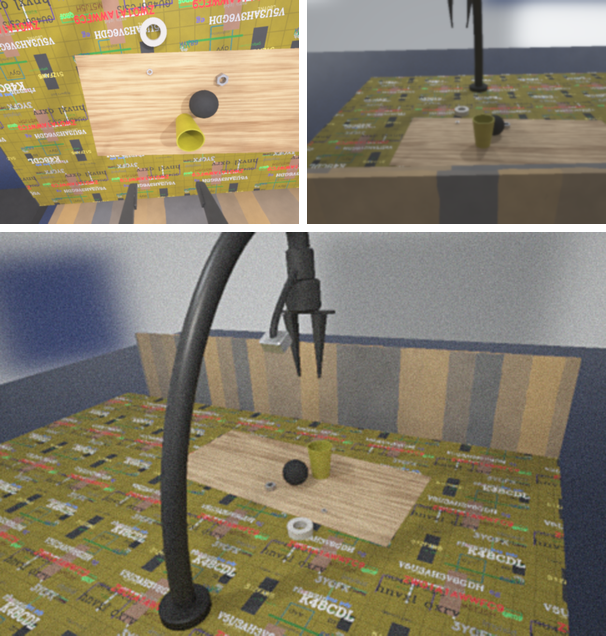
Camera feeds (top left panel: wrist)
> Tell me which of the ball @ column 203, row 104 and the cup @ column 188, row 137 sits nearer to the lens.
The ball.
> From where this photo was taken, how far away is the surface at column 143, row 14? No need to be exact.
14 inches.
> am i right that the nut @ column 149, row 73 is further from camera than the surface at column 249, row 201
No.
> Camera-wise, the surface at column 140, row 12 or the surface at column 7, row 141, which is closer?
The surface at column 140, row 12.
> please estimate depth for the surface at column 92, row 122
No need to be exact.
19 inches.
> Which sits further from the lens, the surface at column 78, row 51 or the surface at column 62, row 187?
The surface at column 62, row 187.
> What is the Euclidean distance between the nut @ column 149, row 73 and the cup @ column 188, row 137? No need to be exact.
8 inches.
